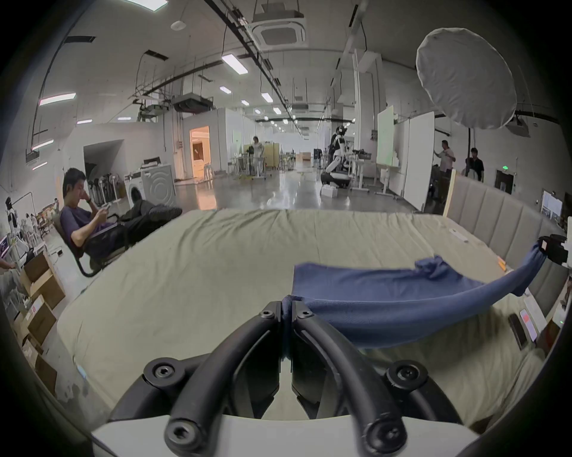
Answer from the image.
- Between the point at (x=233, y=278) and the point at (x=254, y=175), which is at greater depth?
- the point at (x=254, y=175)
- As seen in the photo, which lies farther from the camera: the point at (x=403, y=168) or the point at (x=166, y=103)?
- the point at (x=166, y=103)
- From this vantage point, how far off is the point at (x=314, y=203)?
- ~9.6 ft
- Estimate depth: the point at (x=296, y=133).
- ~21.4 ft
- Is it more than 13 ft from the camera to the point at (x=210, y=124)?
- yep
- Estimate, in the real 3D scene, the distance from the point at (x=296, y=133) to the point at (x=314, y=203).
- ~16.9 ft
